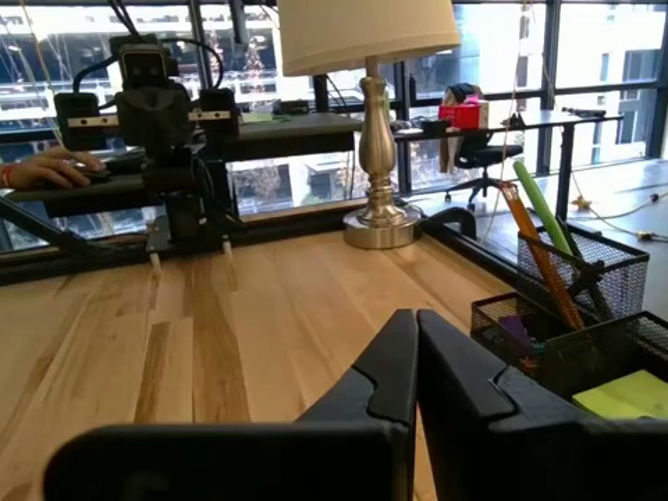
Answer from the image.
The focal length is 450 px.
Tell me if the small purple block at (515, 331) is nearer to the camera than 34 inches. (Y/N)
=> Y
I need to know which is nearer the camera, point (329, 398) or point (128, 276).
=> Going with point (329, 398).
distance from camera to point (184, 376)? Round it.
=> 17 inches from the camera.
